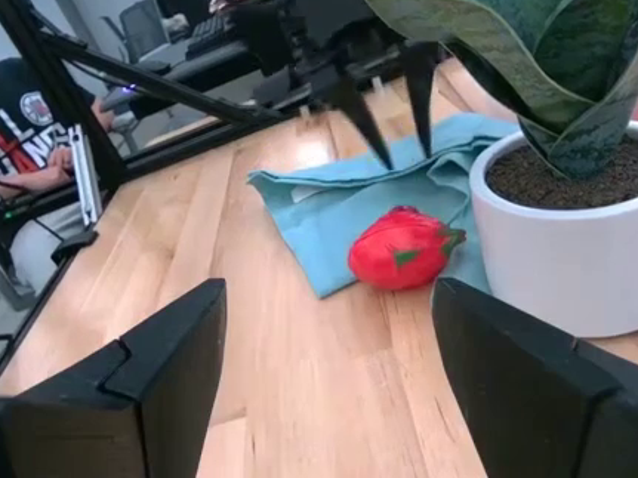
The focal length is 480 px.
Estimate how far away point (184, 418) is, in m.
0.074
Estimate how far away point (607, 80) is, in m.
0.188
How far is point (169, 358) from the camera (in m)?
0.067
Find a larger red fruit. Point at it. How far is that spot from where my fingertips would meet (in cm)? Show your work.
Where the fingertips would meet: at (335, 295), depth ≈ 10.9 cm
Larger red fruit: at (400, 253), depth ≈ 29.4 cm
Forward = object depth − fingertip depth = 29.4 − 10.9 = 18.5 cm
Right of the fingertips ≈ 5.7 cm
Down from the fingertips ≈ 0.6 cm
Total distance = √(forward² + right² + down²) = √(18.5² + 5.7² + 0.6²) = 19.4 cm
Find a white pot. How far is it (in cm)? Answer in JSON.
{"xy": [586, 265], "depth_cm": 21.2}
